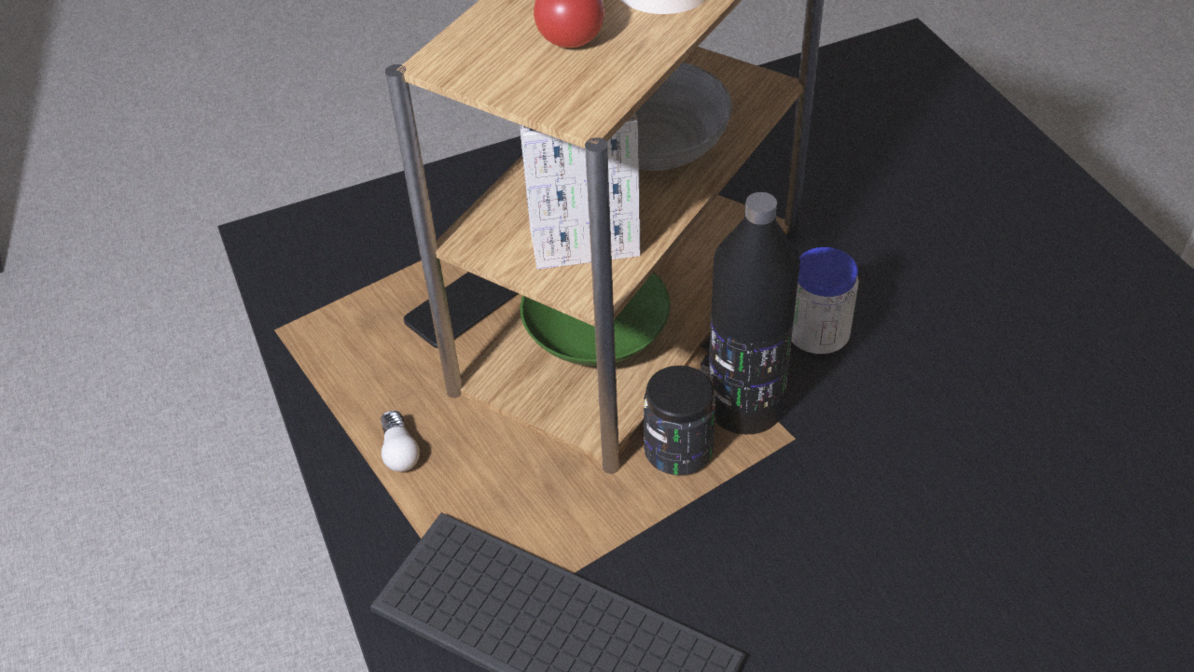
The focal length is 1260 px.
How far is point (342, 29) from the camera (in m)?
3.31
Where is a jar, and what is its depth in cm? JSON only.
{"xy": [825, 301], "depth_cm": 144.0}
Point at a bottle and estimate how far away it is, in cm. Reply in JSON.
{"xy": [753, 319], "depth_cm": 129.3}
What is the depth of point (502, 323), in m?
1.56
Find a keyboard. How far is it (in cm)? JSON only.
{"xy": [533, 612], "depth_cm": 126.9}
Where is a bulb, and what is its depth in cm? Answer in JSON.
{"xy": [397, 443], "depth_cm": 139.0}
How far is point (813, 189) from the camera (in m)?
1.71
